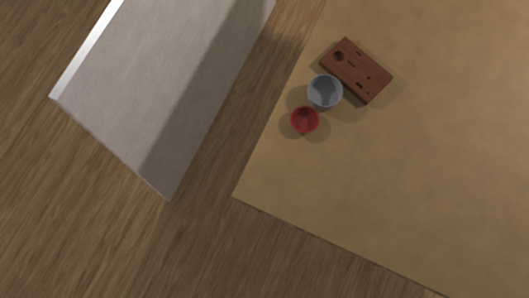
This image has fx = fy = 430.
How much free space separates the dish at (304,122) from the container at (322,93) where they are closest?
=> 8 millimeters
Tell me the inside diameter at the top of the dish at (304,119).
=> 66 millimeters
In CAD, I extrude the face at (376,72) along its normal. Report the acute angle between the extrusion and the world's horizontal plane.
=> 90°
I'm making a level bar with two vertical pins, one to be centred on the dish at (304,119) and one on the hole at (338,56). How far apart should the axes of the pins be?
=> 204 millimeters
